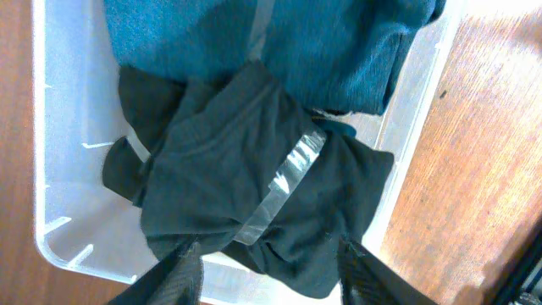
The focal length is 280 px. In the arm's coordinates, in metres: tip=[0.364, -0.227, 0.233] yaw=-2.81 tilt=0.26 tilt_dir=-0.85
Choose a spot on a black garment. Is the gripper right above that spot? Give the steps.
Black garment: pixel (234, 132)
Going straight down, the gripper lands at: (285, 173)
Error right in the picture ≈ -0.034 m
Error up in the picture ≈ 0.028 m
Picture right, in the arm's axes = (cos(yaw), sin(yaw)) = (cos(-2.81), sin(-2.81)) = (-0.946, -0.326)
Picture up, in the arm's axes = (-sin(yaw), cos(yaw)) = (0.326, -0.946)
Move = error right × picture right + error up × picture up = -0.034 × (-0.946, -0.326) + 0.028 × (0.326, -0.946) = (0.041, -0.015) m
Goal = tip + move = (0.364, -0.227) + (0.041, -0.015) = (0.405, -0.242) m
Distance to move = √(0.041² + (-0.015)²) = 0.044 m
Lined up (within 0.02 m)? 0.044 ≥ 0.02, so no
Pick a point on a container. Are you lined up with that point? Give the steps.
Container: pixel (89, 236)
Going straight down, the gripper lands at: (285, 173)
Error right in the picture ≈ -0.188 m
Error up in the picture ≈ -0.082 m
Picture right, in the arm's axes = (cos(yaw), sin(yaw)) = (cos(-2.81), sin(-2.81)) = (-0.946, -0.326)
Picture up, in the arm's axes = (-sin(yaw), cos(yaw)) = (0.326, -0.946)
Move = error right × picture right + error up × picture up = -0.188 × (-0.946, -0.326) + (-0.082) × (0.326, -0.946) = (0.151, 0.139) m
Goal = tip + move = (0.364, -0.227) + (0.151, 0.139) = (0.515, -0.088) m
Distance to move = √(0.151² + 0.139²) = 0.205 m
Lined up (within 0.02 m)? 0.205 ≥ 0.02, so no
